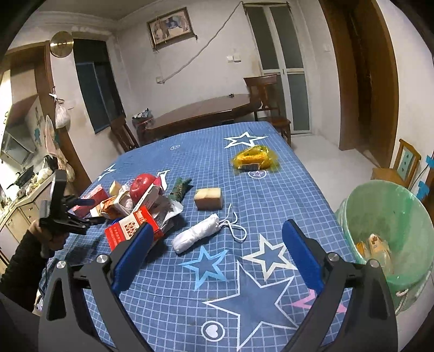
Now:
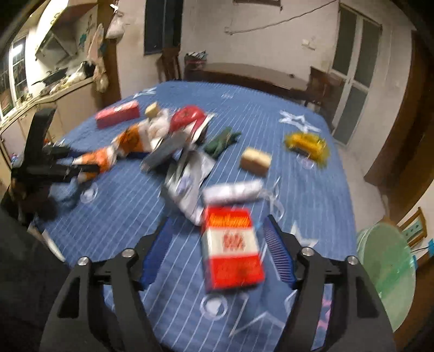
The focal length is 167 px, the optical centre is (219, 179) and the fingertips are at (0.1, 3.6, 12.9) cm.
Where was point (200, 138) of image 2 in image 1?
[159, 198]
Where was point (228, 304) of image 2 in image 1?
[224, 326]
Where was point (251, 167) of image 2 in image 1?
[205, 204]
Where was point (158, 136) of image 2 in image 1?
[127, 208]
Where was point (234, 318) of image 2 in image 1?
[234, 335]
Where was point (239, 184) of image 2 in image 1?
[197, 224]
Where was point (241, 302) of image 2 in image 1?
[234, 321]
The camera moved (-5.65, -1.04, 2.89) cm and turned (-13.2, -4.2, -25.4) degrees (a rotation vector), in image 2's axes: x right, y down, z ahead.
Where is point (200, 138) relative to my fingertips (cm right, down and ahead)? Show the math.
Same point in image 1: (159, 198)
Lens distortion: too large to triangulate
Depth ~ 31.7 cm
Right of the camera ~ -3.7 cm
Down from the camera ~ -8.0 cm
From the fingertips = (right, down, depth) - fingertips = (-3.7, -8.0, 31.7) - (0.1, 3.6, 12.9) = (-3.8, -11.6, 18.8) cm
If I closed now, would that point be between the fingertips? no
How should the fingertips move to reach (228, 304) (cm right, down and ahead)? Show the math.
Same point in image 1: (224, 326)
Lens distortion: too large to triangulate
Depth ~ 13.6 cm
Right of the camera ~ 0.9 cm
Down from the camera ~ 12.8 cm
From the fingertips = (right, down, depth) - fingertips = (0.9, 12.8, 13.6) - (0.1, 3.6, 12.9) = (0.8, 9.2, 0.7) cm
If I closed now, would that point be between the fingertips? no
